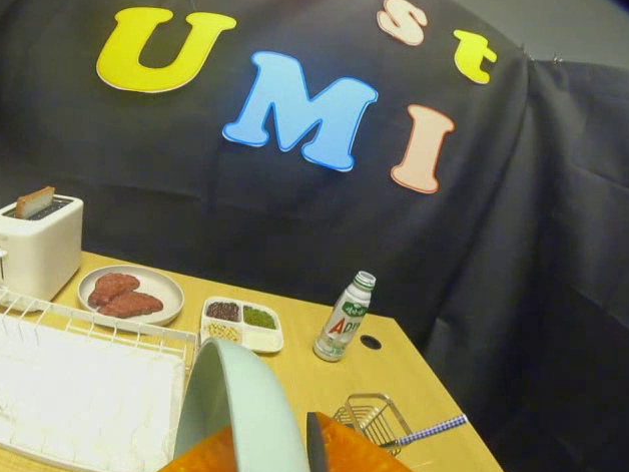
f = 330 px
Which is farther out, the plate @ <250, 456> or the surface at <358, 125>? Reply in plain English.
I'd go with the surface at <358, 125>.

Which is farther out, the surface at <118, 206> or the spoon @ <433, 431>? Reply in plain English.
I'd go with the surface at <118, 206>.

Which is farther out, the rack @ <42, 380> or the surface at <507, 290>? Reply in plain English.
I'd go with the surface at <507, 290>.

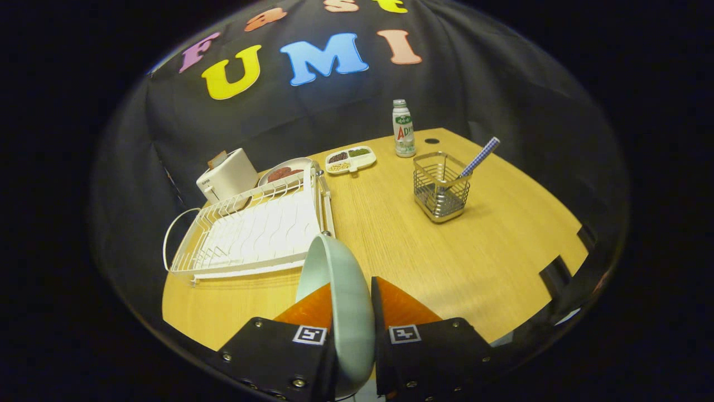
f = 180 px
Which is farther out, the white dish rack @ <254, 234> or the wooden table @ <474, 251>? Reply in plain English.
I'd go with the white dish rack.

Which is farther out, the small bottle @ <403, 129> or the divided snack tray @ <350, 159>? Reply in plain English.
I'd go with the divided snack tray.

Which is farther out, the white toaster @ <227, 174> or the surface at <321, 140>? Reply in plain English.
I'd go with the surface at <321, 140>.

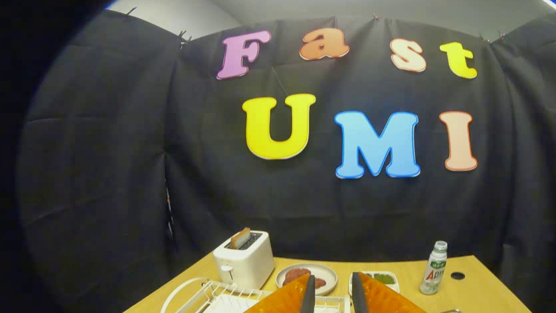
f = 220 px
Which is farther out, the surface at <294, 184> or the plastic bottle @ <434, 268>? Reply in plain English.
I'd go with the surface at <294, 184>.

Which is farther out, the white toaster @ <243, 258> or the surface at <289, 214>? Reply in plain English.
I'd go with the surface at <289, 214>.

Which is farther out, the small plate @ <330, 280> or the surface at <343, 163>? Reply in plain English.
I'd go with the surface at <343, 163>.

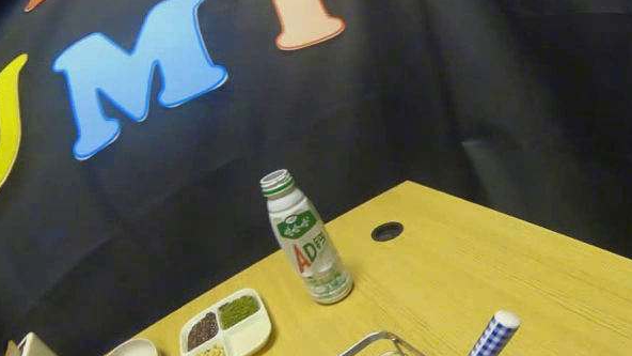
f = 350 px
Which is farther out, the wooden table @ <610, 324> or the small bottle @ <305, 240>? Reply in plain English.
I'd go with the small bottle.

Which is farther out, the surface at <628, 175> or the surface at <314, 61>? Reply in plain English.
I'd go with the surface at <314, 61>.

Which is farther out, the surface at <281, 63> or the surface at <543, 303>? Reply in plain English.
I'd go with the surface at <281, 63>.

